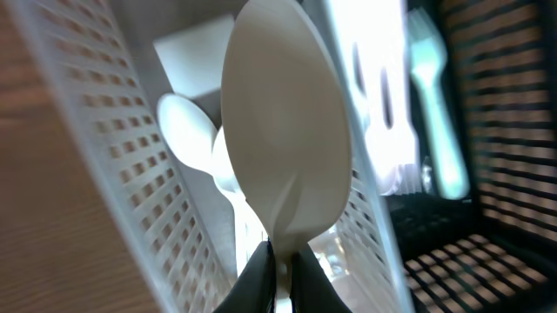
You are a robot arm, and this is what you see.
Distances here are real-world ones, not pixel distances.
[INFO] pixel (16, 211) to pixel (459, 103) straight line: 35 cm
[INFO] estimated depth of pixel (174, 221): 18 cm
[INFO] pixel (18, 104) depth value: 20 cm
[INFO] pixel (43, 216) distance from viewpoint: 21 cm
